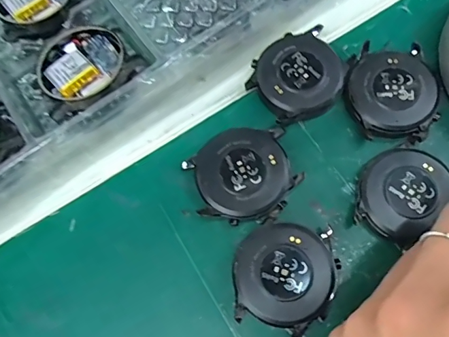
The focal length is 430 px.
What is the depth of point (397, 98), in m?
0.212
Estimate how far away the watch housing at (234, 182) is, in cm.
20.9
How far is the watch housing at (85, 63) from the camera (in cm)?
21.8
